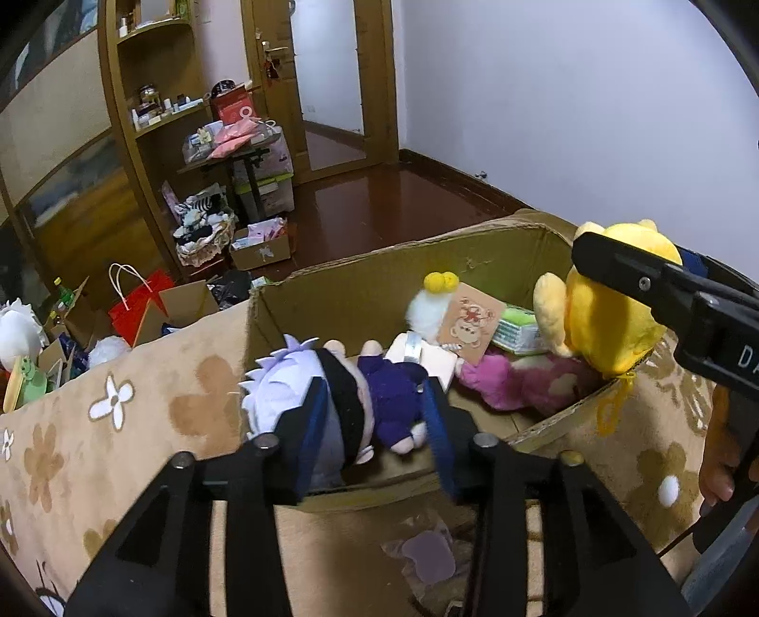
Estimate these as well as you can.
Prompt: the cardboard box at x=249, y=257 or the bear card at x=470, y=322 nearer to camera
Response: The bear card.

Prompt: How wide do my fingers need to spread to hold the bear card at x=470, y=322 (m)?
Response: 0.04 m.

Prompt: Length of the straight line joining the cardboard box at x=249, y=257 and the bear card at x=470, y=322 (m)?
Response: 1.03 m.

